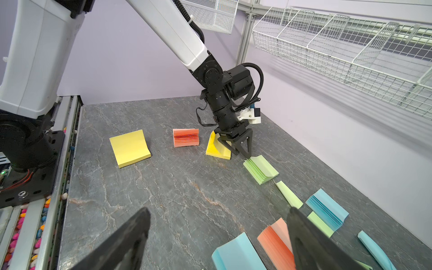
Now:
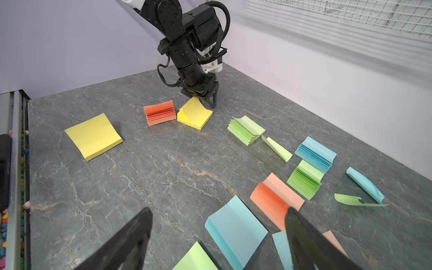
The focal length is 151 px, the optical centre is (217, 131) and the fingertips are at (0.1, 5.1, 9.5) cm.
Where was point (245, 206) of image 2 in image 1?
[252, 246]
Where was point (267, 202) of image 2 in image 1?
[274, 247]
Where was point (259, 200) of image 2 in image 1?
[266, 243]
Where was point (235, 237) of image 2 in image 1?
out of view
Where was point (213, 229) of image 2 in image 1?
[220, 261]
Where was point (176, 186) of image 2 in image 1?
[190, 209]
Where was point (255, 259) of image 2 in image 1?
out of view
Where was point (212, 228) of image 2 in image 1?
[219, 260]
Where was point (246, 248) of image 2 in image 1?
out of view
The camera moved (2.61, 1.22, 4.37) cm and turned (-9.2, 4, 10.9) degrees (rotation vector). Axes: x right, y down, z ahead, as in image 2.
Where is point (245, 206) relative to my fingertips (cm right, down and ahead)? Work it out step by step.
Same point in image 1: (252, 246)
Lens distortion: small, but non-square pixels can throw off triangulation
Estimated depth: about 27.8 cm
Right of the camera: about 5.2 cm
Down from the camera: about 12.9 cm
From the fingertips = (right, down, depth) - fingertips = (5.2, 12.9, 27.8) - (0.1, 5.1, 9.5) = (5.1, 7.8, 18.3) cm
Is that point where the fingertips would close? no
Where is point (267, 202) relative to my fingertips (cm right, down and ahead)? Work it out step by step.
Same point in image 1: (274, 247)
Lens distortion: small
Corrected for the turn = (274, 247) rotated by (9.2, -4, -10.9) degrees = (274, 200)
Parallax in x = 274 - 267 = 7 px, too small to triangulate
Estimated depth: about 26.5 cm
Right of the camera: about 8.9 cm
Down from the camera: about 11.6 cm
From the fingertips = (right, down, depth) - fingertips = (8.9, 11.6, 26.5) - (0.1, 5.1, 9.5) = (8.8, 6.5, 17.0) cm
Is that point where the fingertips would close? no
